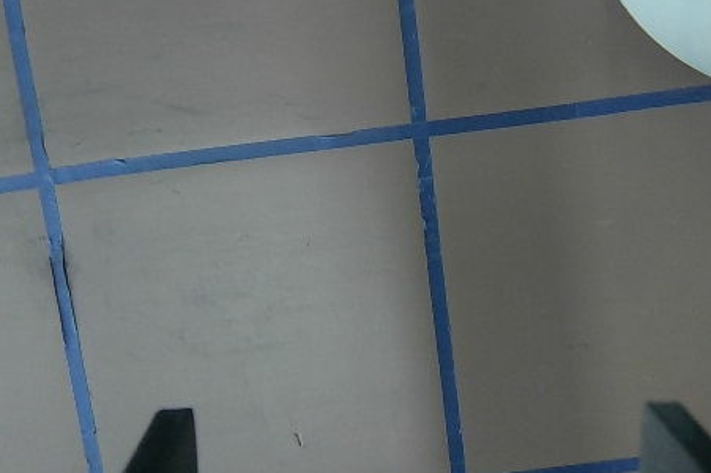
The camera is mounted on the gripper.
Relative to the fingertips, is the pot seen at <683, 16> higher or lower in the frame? The pot seen at <683, 16> is higher in the frame.
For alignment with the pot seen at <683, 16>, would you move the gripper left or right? The answer is right.
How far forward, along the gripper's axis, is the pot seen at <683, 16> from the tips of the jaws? Roughly 8.2 in ahead of the tips.
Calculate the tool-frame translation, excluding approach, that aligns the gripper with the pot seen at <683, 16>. Move 5.8 in to the right and 4.2 in up.
